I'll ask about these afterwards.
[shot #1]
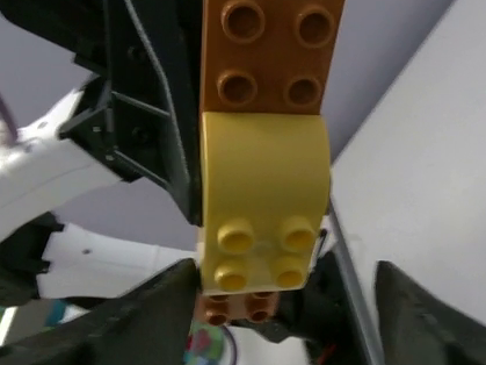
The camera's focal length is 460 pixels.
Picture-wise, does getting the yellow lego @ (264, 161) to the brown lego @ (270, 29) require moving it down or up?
Up.
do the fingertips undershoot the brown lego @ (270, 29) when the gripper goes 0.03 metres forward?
No.
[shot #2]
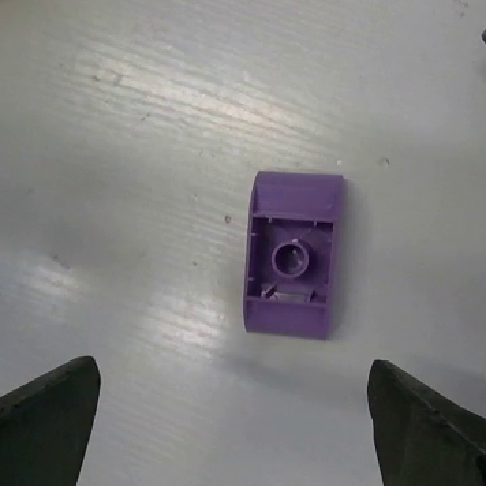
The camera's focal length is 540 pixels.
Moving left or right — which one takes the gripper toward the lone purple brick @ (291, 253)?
Right.
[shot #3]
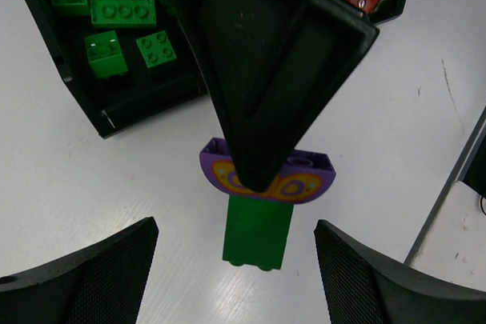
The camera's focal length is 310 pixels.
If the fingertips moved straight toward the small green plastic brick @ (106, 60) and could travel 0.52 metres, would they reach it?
Yes.
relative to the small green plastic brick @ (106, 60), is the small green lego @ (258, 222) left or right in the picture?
Right.
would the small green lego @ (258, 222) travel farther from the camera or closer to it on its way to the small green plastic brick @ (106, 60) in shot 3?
Farther.
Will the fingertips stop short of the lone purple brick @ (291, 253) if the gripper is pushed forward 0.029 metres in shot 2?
Yes.
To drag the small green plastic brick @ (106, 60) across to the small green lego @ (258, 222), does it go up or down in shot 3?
Down.
